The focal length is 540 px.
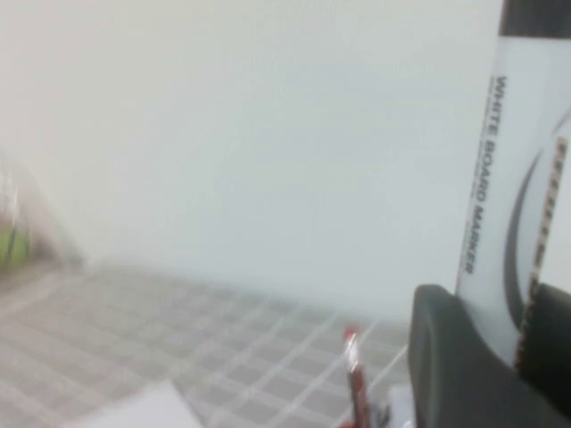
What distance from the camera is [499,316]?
96 millimetres

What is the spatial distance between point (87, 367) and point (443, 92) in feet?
1.470

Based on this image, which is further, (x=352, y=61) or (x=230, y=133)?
(x=230, y=133)

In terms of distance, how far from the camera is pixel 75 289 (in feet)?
2.655

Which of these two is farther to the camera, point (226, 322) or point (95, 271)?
point (95, 271)

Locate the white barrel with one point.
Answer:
(513, 187)

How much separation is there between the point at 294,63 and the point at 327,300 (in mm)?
254

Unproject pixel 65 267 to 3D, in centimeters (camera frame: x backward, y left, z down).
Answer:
(-91.2, 35.7, 7.9)

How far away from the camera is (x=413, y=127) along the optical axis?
44.9 cm

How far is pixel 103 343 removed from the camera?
625 millimetres

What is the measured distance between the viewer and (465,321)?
95mm

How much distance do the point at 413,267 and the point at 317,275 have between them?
0.384ft

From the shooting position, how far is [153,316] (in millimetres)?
671

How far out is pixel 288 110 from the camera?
0.518m

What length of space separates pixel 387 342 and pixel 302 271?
13.0cm

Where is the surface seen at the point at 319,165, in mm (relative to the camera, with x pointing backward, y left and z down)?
(-522, -40, -53)

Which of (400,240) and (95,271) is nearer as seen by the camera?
(400,240)

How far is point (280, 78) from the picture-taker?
0.508 m
